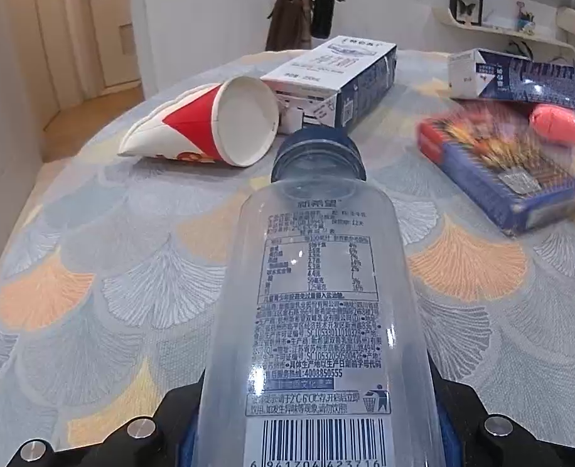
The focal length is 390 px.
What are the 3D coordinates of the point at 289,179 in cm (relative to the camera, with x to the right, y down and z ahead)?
(0.1, -1.9, 13.7)

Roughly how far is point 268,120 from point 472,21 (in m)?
1.950

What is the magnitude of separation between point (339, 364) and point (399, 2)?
75.01 inches

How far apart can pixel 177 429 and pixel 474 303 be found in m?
0.127

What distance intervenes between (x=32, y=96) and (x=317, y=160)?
3.036 meters

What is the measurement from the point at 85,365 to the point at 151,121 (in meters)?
0.151

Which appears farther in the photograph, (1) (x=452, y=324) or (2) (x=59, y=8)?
(2) (x=59, y=8)

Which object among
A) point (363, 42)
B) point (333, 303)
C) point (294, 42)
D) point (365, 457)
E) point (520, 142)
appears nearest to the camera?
point (365, 457)

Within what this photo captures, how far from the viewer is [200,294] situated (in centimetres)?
16.3

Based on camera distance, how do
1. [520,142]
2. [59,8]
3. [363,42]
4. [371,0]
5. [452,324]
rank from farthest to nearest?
[59,8] > [371,0] > [363,42] > [520,142] > [452,324]

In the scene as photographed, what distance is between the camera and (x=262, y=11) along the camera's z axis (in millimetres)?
1505

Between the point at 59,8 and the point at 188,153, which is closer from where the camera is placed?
the point at 188,153

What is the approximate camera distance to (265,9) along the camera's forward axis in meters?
1.504

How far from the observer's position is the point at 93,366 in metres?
0.137

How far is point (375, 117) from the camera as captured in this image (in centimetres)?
28.0

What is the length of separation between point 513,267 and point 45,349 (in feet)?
0.722

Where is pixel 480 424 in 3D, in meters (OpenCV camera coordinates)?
(0.042, 0.042, 0.070)

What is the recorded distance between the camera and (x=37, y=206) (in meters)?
0.228

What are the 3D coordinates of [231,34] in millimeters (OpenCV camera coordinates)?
(-265, -885, 1553)

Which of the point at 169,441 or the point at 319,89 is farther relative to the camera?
the point at 319,89

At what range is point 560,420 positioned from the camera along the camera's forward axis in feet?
0.338

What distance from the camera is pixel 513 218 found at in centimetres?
16.8

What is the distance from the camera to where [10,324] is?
15.4 cm
